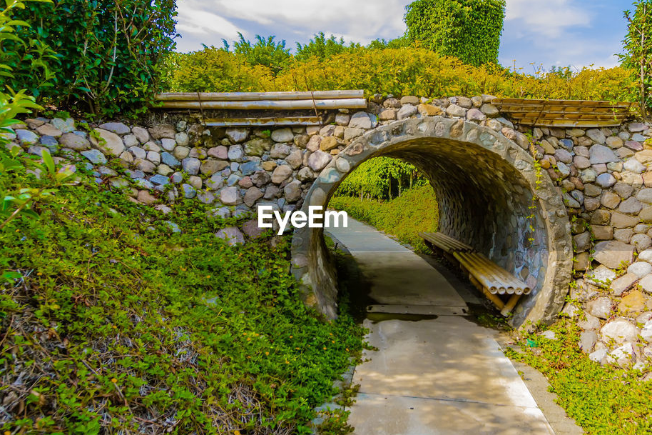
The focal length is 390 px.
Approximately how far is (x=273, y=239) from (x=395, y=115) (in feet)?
7.49

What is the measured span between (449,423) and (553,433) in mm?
878

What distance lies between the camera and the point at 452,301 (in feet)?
21.5

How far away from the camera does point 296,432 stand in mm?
3318

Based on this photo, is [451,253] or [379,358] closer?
[379,358]

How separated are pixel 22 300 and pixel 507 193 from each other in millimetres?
5787

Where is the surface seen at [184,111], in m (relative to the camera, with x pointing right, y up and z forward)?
(-1.81, 1.40, 5.42)

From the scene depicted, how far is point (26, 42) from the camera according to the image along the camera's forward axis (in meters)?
4.66

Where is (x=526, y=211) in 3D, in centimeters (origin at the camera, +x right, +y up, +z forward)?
(296, 10, 549)

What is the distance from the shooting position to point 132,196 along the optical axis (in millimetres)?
4869

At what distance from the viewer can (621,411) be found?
324 cm

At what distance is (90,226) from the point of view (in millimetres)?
3981

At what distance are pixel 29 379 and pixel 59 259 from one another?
107 centimetres

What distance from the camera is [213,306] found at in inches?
158

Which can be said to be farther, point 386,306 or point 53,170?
point 386,306

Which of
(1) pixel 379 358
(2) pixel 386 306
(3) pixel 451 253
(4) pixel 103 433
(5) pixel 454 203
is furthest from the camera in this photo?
(5) pixel 454 203

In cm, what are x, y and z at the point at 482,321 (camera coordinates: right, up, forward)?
(235, -155, 562)

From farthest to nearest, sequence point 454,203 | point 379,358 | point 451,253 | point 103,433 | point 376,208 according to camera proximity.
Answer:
1. point 376,208
2. point 454,203
3. point 451,253
4. point 379,358
5. point 103,433

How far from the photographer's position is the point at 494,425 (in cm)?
333

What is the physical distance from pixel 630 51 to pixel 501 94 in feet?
6.09

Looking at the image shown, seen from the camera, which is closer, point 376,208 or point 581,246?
point 581,246

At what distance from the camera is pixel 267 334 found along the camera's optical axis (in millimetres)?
4150

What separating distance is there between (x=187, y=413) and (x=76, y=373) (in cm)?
72
